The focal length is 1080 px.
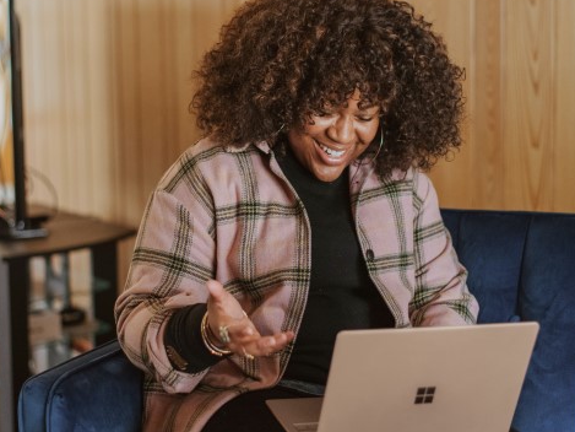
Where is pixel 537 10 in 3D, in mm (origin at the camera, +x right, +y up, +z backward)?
(529, 434, -2278)

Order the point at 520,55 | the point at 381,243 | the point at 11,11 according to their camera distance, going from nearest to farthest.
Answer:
the point at 381,243 < the point at 520,55 < the point at 11,11

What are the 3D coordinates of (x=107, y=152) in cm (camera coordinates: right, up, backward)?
(-58, 20, -347)

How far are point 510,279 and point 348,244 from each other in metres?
0.32

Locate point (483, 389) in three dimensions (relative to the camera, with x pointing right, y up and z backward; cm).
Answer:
(27, -24, -149)

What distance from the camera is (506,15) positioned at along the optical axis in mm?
2328

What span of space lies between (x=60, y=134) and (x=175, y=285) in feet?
6.85

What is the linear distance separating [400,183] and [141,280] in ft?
1.65

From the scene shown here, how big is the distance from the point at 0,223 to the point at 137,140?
1.61ft

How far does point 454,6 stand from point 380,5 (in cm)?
63

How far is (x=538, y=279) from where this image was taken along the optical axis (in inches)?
75.2

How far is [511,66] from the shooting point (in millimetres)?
2336

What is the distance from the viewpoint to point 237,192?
182 centimetres

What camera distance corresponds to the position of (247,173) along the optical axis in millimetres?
1833

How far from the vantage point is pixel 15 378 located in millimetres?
3013

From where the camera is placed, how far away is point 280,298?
1786mm

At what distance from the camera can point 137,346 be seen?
1675 mm

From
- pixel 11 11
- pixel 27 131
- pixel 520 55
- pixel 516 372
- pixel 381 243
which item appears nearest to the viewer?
pixel 516 372

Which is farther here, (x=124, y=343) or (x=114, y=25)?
(x=114, y=25)

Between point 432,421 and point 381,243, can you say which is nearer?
point 432,421

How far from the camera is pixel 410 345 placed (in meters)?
1.40

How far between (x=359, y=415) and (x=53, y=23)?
2568 mm
